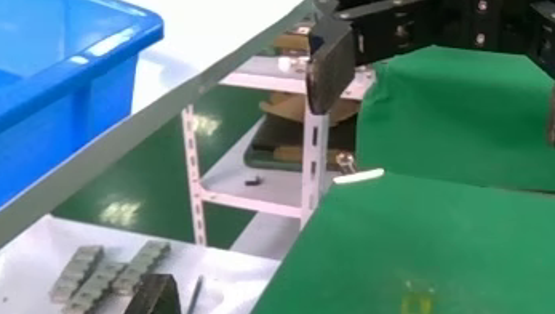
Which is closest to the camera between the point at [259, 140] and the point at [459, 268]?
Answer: the point at [459, 268]
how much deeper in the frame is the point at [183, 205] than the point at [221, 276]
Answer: approx. 1.18 metres
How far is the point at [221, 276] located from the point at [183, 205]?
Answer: approx. 1.20 metres
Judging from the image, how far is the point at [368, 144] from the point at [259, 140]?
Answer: approx. 0.67 metres
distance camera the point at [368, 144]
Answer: approx. 1.45 metres
